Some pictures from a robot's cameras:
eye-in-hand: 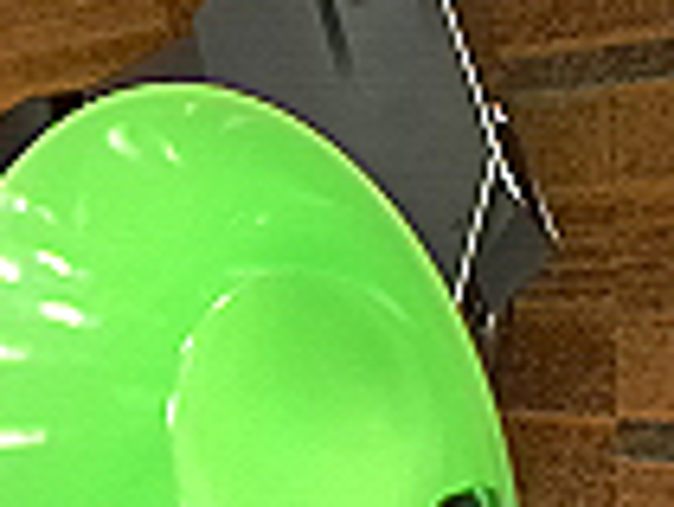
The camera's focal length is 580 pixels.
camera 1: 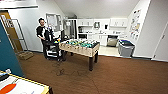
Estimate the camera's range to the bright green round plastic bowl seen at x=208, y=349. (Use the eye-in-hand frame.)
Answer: 0.185m
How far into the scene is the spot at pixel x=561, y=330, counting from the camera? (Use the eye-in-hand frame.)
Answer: 0.687m
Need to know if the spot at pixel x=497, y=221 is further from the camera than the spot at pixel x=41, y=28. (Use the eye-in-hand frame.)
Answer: No
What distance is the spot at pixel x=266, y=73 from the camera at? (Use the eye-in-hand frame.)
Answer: 0.551m
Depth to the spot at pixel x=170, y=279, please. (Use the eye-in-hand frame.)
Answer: 0.185m
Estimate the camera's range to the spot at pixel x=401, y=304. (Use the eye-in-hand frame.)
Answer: 0.156m
